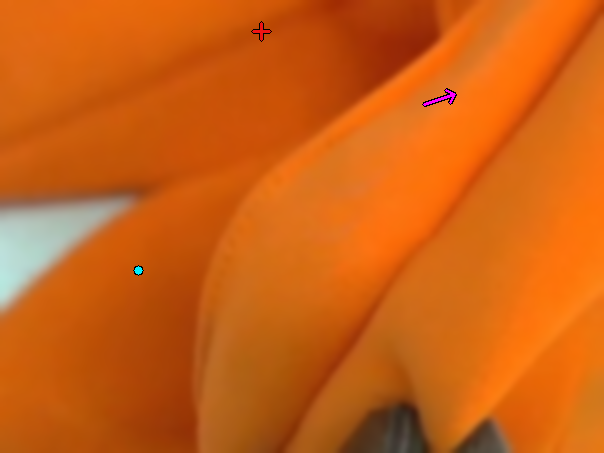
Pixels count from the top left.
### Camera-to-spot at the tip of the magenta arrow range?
0.154 m

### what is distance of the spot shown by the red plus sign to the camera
0.354 m

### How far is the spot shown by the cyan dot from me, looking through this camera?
0.323 m

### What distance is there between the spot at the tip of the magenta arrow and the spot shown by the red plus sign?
0.208 m

